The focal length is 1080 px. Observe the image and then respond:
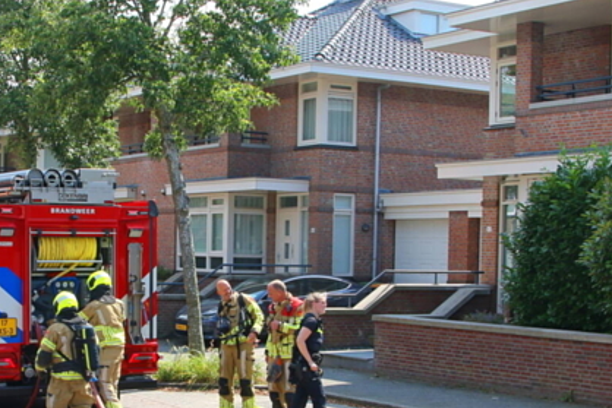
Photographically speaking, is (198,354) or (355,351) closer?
(198,354)

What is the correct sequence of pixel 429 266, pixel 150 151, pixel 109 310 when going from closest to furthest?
1. pixel 109 310
2. pixel 150 151
3. pixel 429 266

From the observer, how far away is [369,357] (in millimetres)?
18690

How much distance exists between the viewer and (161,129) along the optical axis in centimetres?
1762

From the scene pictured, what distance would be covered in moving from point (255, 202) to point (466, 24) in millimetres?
10069

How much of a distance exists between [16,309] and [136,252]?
1.75 meters

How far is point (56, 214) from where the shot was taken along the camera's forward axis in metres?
12.0

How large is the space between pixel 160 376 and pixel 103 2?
5898 mm

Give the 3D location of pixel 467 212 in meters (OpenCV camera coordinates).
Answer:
(3.74, 0.23, 26.00)

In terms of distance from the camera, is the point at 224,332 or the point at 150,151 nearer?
the point at 224,332

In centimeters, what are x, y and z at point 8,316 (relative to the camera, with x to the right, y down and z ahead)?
(-326, 123, 1154)

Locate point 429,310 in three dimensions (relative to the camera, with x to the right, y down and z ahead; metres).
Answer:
(2.53, 2.22, 22.75)

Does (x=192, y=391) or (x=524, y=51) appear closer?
(x=192, y=391)

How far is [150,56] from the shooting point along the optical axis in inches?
651

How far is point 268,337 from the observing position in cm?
1192

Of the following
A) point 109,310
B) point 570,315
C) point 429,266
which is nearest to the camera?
point 109,310

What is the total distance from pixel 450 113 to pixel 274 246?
6.18 metres

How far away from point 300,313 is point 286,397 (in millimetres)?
1644

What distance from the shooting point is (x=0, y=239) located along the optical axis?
38.0 feet

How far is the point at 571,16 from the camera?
18892 millimetres

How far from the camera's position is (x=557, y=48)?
64.3 ft

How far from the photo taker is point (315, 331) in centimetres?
1068

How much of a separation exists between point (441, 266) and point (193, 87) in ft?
41.3
